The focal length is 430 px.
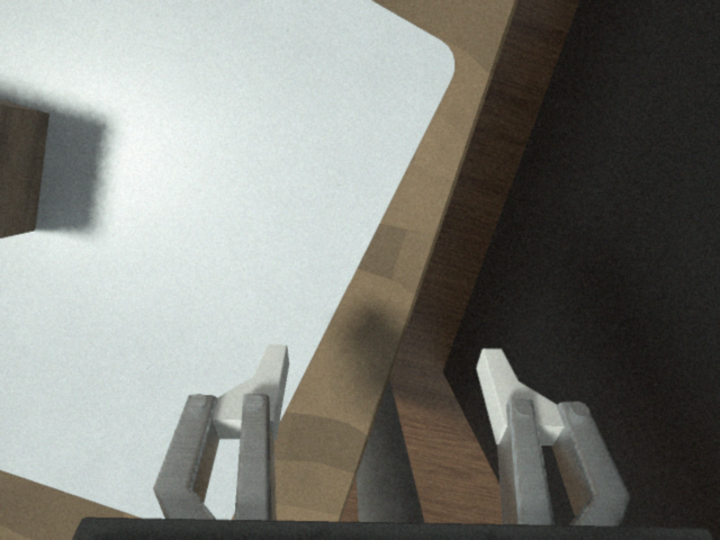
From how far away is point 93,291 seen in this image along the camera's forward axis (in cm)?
17.9

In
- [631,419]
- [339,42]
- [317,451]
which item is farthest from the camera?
[631,419]

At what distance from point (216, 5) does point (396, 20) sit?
66 mm

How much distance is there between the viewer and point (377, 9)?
0.159m

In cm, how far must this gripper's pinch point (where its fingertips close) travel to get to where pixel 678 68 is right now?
62.9

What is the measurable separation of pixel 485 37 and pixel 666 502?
455 mm

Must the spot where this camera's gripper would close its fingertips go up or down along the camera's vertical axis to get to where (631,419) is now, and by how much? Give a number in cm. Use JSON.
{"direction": "down", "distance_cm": 13.5}

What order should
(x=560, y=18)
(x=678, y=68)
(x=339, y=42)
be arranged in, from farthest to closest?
(x=560, y=18) > (x=678, y=68) > (x=339, y=42)

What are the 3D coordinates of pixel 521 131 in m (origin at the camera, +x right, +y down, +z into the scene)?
(0.346, -0.298, 0.913)

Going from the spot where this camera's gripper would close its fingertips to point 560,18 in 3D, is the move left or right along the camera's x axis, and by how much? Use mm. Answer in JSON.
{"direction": "right", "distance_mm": 400}

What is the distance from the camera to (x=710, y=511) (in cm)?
36.0

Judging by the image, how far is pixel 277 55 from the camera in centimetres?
16.1

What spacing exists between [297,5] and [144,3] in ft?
0.181

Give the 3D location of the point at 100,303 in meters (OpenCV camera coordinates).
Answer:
(-0.110, 0.014, 0.180)

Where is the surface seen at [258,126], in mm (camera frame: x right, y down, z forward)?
(-40, -56, 167)

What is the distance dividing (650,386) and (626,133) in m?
0.358

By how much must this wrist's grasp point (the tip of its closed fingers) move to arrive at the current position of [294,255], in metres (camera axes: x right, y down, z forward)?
(-0.035, -0.033, 0.045)

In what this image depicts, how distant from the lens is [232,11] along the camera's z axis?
0.157 meters

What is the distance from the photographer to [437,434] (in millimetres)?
1083

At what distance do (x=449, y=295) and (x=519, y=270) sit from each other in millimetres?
222

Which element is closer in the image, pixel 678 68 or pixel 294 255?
pixel 294 255

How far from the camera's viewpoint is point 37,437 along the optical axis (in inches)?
7.62

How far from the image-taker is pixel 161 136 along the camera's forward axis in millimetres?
166

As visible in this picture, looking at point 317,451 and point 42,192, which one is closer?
point 42,192

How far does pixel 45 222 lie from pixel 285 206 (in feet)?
0.315

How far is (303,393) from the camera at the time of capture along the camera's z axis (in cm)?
19.5

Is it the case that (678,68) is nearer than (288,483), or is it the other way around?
(288,483)
